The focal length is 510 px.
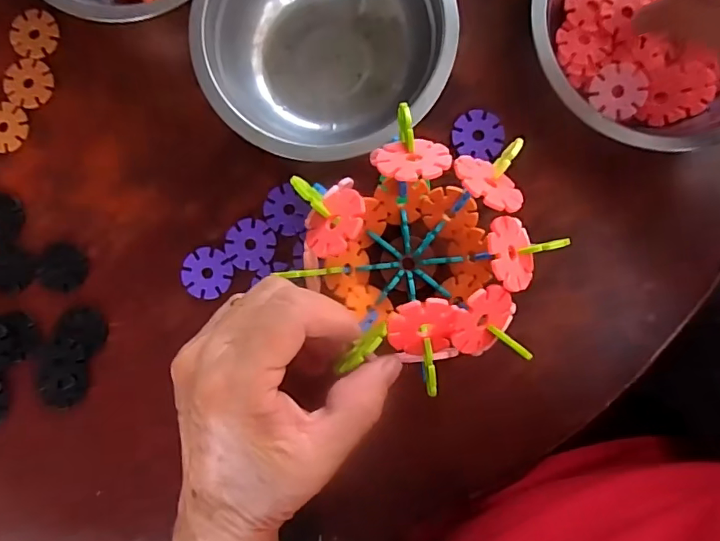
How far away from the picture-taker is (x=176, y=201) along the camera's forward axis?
1.060 ft

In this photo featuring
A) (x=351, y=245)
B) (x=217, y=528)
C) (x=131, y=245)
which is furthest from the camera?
(x=131, y=245)

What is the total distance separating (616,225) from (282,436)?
245 mm

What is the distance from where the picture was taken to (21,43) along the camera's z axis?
329 mm

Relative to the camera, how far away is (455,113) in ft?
1.069

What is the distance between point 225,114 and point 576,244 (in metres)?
0.224

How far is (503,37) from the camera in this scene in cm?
32.6

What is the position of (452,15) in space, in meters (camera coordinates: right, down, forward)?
(0.051, -0.141, 0.284)

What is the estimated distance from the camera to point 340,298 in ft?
0.930

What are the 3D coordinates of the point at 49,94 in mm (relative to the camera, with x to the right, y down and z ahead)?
(-200, -113, 331)

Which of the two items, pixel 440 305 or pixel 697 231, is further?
pixel 697 231

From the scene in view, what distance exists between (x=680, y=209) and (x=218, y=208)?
0.287 metres

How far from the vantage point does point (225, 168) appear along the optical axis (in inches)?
12.65

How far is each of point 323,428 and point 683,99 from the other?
0.912 feet

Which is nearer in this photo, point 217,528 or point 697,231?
point 217,528

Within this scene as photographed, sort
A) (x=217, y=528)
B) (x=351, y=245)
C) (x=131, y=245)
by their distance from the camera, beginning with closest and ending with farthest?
(x=217, y=528)
(x=351, y=245)
(x=131, y=245)

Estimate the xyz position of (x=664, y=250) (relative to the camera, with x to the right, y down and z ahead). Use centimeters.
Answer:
(18.7, -1.3, 31.7)

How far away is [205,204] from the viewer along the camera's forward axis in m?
0.321

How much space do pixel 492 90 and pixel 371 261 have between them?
138mm

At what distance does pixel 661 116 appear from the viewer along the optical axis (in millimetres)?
303

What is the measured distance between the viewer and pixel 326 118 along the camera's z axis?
12.64 inches

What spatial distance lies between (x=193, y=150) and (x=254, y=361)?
187mm
